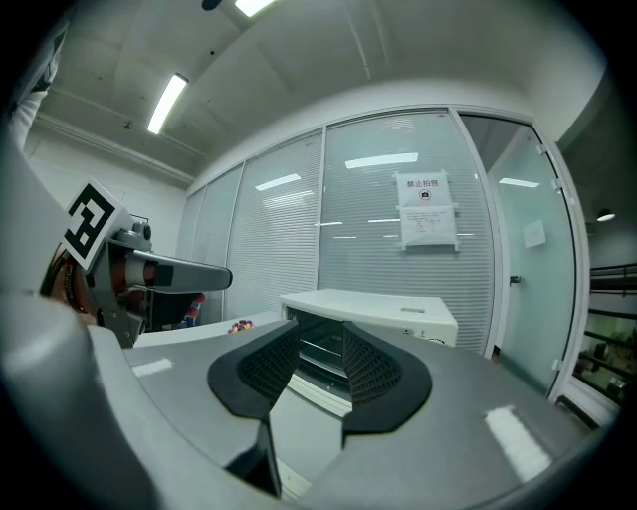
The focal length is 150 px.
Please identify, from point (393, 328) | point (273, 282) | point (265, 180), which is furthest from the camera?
point (265, 180)

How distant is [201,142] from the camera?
226.6 centimetres

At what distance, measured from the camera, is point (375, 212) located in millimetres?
855

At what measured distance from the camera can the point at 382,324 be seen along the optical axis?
0.768 feet

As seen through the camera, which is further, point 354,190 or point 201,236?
point 201,236

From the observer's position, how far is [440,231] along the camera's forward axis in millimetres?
676

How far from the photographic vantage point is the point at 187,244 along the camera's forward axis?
2021 mm

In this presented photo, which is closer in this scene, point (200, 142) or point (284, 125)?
point (284, 125)

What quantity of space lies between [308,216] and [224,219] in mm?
1144

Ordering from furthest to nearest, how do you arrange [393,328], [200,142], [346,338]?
[200,142]
[393,328]
[346,338]

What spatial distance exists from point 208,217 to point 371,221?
81.67 inches

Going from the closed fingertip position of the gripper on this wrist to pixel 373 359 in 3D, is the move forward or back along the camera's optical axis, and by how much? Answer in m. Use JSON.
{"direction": "back", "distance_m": 0.036}

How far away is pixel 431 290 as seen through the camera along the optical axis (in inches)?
26.43

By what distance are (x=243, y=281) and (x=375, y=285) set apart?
1.109m

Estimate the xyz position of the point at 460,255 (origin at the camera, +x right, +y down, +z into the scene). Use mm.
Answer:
(739, 25, 621)

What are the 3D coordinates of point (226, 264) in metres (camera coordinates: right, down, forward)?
(-0.968, 0.142, 1.410)

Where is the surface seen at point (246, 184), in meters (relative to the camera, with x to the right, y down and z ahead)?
(-0.803, -0.721, 1.471)

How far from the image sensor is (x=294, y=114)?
1.352 metres

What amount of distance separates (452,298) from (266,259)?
126.5cm

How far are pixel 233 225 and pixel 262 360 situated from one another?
1.670 m

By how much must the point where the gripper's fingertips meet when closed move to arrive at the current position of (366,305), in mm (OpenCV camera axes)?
(113, 70, 214)

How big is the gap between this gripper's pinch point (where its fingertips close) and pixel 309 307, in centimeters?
24.1

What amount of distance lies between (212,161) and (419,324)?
330.7 centimetres

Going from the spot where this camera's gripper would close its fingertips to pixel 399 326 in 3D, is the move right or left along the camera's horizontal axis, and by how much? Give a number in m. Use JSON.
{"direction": "right", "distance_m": 0.139}

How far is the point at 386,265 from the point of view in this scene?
79.3 cm

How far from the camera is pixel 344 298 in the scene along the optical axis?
407 millimetres

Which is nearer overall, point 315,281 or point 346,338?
point 346,338
